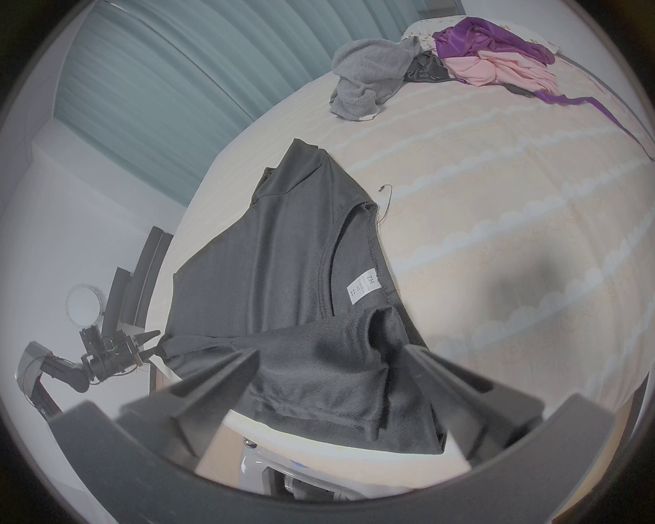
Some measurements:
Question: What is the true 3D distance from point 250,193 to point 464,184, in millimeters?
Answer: 395 mm

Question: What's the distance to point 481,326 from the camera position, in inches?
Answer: 3.8 in

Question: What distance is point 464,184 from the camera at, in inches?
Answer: 5.5 in

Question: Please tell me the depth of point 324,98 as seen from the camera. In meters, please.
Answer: 0.441 m

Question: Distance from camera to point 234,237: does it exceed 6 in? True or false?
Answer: true

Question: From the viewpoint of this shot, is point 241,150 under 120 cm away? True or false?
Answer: true

